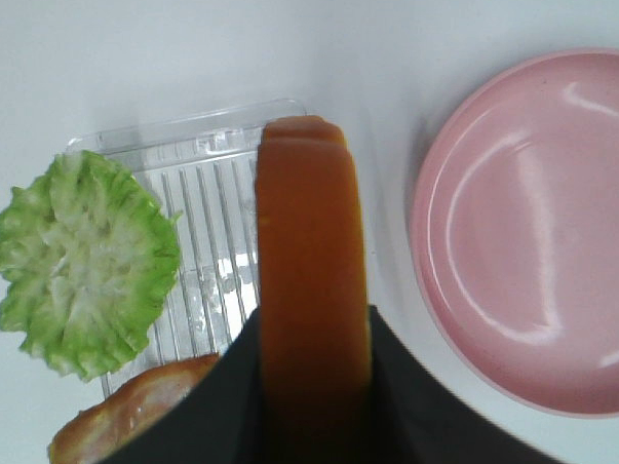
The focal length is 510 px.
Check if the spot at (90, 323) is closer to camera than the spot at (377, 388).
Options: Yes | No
No
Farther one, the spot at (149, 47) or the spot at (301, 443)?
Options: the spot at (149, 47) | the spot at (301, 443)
the spot at (149, 47)
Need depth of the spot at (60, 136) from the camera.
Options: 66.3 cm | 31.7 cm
31.7 cm
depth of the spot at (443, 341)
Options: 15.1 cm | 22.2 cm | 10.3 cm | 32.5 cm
32.5 cm
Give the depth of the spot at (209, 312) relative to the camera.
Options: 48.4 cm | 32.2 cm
32.2 cm
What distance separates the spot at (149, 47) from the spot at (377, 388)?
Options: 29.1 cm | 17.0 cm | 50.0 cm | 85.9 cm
29.1 cm
